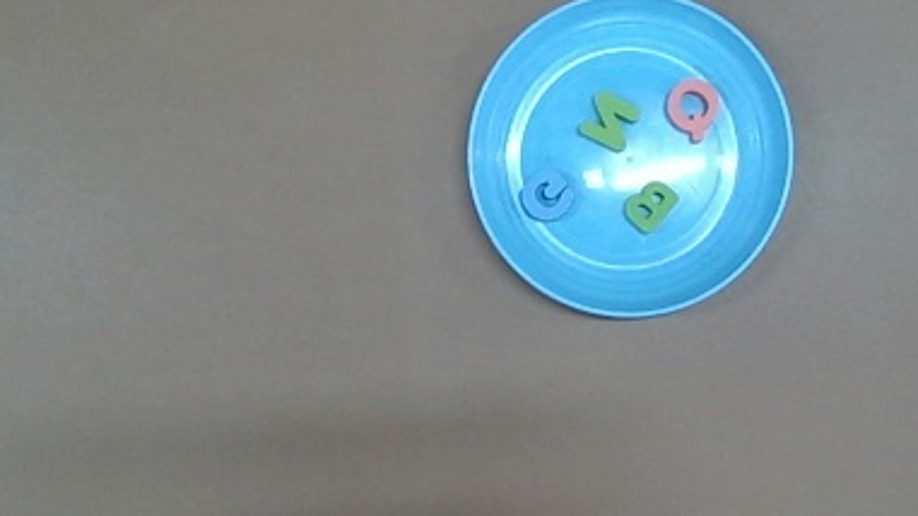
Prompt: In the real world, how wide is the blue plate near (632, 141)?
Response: 20.0 centimetres

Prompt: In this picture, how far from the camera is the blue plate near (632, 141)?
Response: 58.6 centimetres

